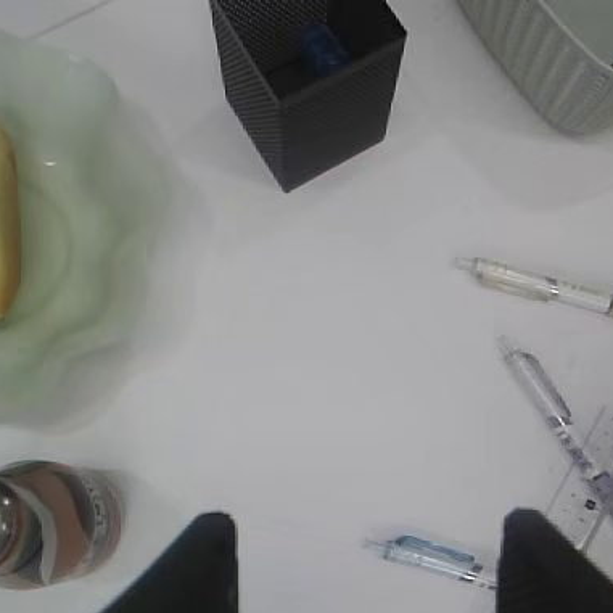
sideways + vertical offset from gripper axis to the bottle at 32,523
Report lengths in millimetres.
Left 129 millimetres, down 99 millimetres.

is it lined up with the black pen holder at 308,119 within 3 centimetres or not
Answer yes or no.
No.

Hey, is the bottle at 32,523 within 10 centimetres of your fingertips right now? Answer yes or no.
No.

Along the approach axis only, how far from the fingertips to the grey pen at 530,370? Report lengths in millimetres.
319 millimetres.

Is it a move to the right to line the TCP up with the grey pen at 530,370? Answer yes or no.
Yes.

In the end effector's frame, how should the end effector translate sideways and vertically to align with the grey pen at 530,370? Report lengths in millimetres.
Right 96 millimetres, down 95 millimetres.

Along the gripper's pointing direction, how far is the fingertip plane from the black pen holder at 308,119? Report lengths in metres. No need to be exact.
0.31 metres.

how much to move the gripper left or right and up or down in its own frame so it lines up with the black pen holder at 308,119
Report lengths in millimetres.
Left 27 millimetres, up 43 millimetres.

